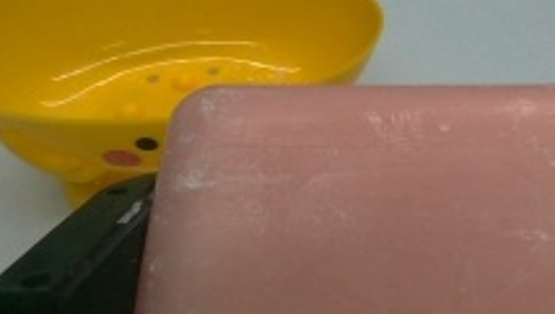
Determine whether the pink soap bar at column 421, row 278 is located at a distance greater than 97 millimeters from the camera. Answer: no
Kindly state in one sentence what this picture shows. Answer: The picture shows a close view of a scuffed pink slab in front of a shiny yellow dish, with part of a dark gripper at the left.
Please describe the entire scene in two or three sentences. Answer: A pink, rounded-cornered slab with pale scuff marks fills much of the foreground, and a dark gripper finger is visible beside it at the lower left. Behind it is a glossy yellow dish marked with a black dot and a reddish spot. The background is a plain, pale surface.
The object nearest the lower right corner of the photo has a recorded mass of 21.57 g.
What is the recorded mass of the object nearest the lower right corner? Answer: 21.57 g
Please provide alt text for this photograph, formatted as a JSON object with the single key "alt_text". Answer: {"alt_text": "A scuffed pink slab with a rounded corner in front of a glossy yellow dish, with a dark gripper finger at the left."}
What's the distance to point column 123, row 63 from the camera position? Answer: 201 millimeters or so.
